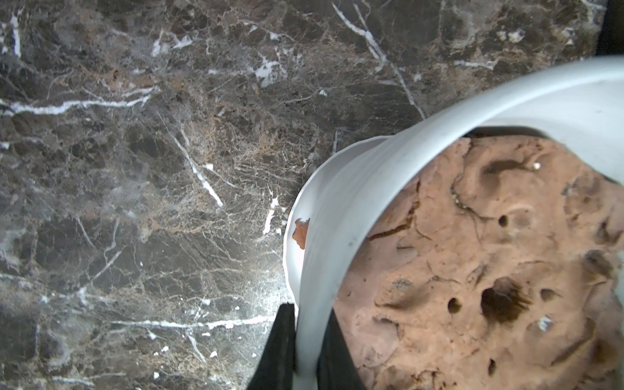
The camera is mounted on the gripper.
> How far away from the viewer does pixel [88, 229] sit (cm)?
~24.0 cm
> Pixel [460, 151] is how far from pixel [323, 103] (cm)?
~16.2 cm
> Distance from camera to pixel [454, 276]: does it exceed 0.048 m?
yes
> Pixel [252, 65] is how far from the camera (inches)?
~9.1 in
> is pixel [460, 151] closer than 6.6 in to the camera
yes
